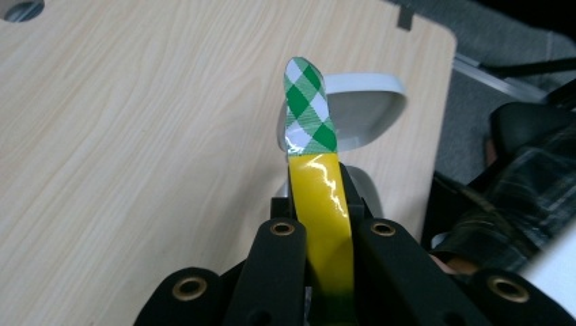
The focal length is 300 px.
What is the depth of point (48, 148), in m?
0.288
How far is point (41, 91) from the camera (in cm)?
30.5
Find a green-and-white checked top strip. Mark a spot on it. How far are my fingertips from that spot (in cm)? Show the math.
Where the fingertips would meet: at (313, 182), depth ≈ 11.4 cm
Green-and-white checked top strip: at (310, 132), depth ≈ 8.8 cm
Ahead = object depth − fingertip depth = 8.8 − 11.4 = -2.6 cm
Right of the fingertips ≈ -0.3 cm
Down from the fingertips ≈ -1.7 cm
Total distance = √(ahead² + right² + down²) = √((-2.6)² + (-0.3)² + (-1.7)²) = 3.1 cm
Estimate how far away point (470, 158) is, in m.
1.149
